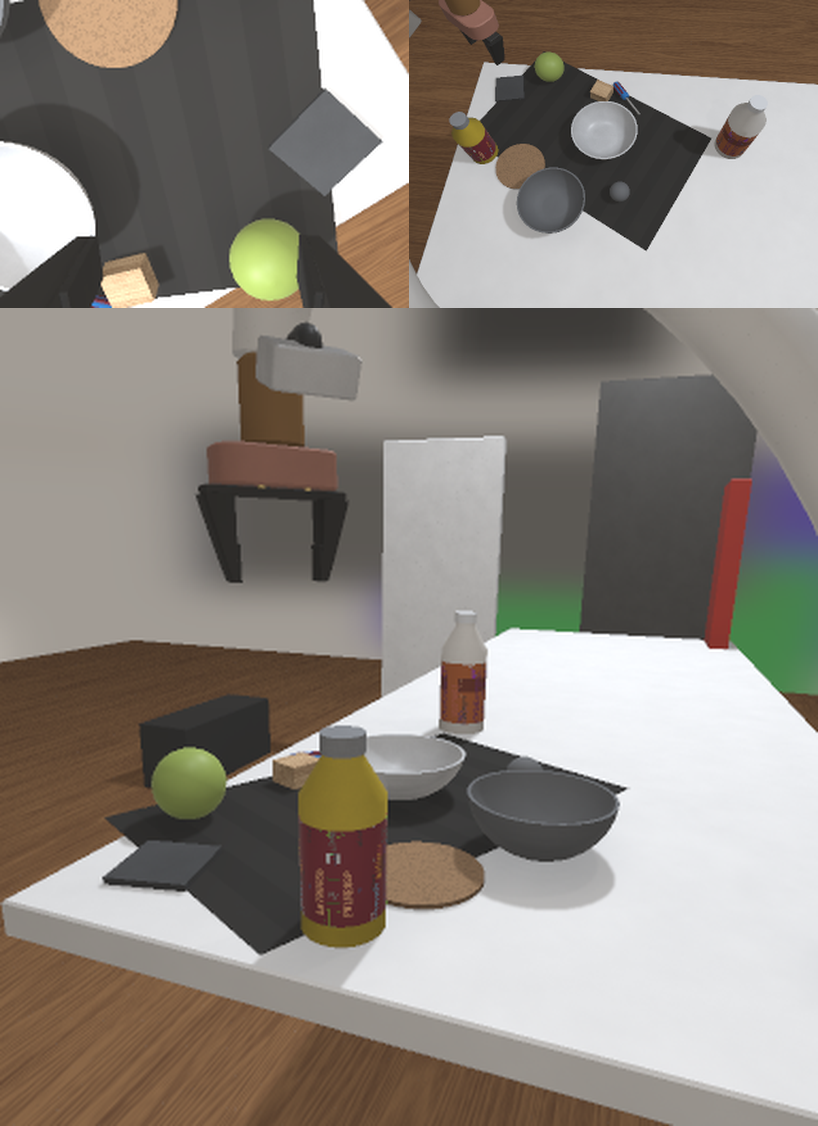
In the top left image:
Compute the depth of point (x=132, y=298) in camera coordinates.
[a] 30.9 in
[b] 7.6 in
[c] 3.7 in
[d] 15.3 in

d

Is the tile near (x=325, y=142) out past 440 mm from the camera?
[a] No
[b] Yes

a

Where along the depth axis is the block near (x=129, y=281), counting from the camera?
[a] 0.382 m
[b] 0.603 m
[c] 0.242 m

a

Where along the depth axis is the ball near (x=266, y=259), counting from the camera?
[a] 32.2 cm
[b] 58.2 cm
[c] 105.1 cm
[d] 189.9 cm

a

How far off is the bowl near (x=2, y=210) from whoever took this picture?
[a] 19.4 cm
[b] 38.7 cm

b

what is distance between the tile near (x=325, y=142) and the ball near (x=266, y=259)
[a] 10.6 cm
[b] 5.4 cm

a

